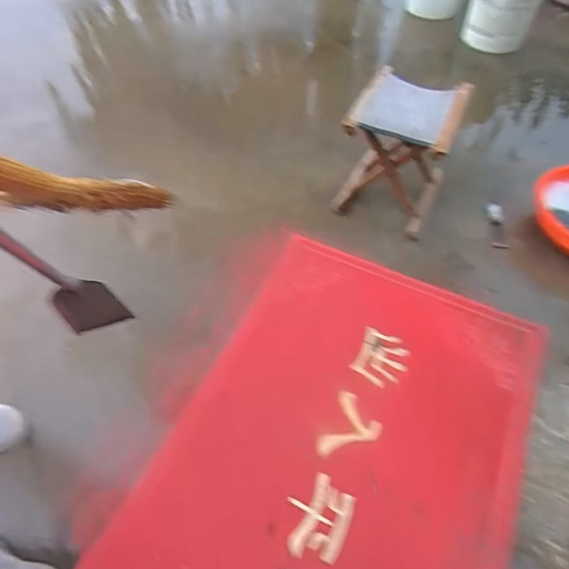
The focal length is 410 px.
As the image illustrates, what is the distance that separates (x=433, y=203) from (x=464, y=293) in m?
0.329

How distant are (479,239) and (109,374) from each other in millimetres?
1093

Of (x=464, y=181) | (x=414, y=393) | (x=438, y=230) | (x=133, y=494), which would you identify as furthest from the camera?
(x=464, y=181)

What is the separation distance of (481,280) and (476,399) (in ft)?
1.137

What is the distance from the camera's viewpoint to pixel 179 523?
2.710 ft

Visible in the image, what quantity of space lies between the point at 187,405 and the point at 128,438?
14.4 centimetres

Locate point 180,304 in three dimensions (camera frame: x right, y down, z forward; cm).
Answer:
(-28.6, 5.4, 113.3)

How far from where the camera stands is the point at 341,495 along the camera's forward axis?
0.852 meters

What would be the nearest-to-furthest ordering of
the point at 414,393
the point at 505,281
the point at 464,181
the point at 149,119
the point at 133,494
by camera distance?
the point at 133,494 → the point at 414,393 → the point at 505,281 → the point at 464,181 → the point at 149,119

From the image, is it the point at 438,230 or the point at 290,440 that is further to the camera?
the point at 438,230

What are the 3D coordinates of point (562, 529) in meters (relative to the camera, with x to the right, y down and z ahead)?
(0.544, 0.479, 0.803)

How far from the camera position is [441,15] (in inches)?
80.57

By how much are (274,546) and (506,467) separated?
512mm

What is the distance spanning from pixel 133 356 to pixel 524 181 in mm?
1290

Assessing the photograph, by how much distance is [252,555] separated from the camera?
0.797 m

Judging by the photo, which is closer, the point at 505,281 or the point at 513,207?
the point at 505,281

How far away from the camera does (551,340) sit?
40.40 inches

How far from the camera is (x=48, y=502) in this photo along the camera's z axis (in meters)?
0.850

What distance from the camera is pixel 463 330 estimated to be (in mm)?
1054

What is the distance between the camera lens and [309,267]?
1.177m

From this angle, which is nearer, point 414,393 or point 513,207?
point 414,393

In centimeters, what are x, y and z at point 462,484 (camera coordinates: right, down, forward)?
(37.3, 41.8, 86.0)

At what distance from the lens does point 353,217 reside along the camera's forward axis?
1.271m
